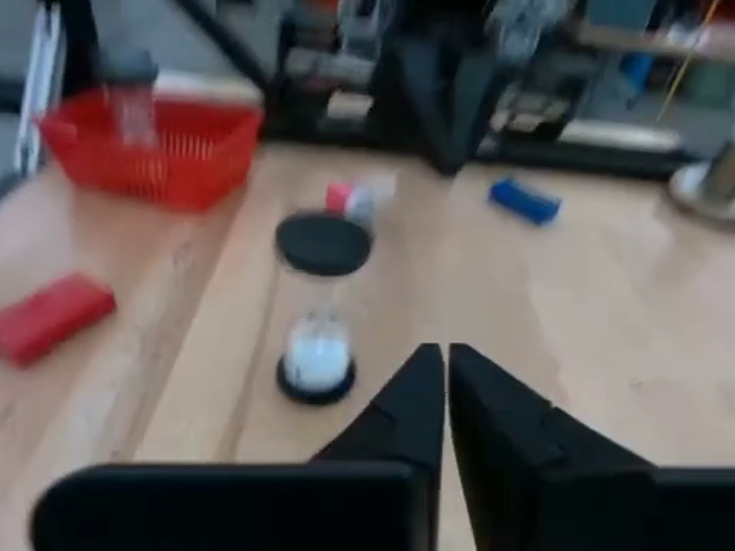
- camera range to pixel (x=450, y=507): 23.6 cm
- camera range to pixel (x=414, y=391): 7.9 cm
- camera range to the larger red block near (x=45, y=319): 28.8 cm
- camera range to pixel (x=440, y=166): 24.1 cm
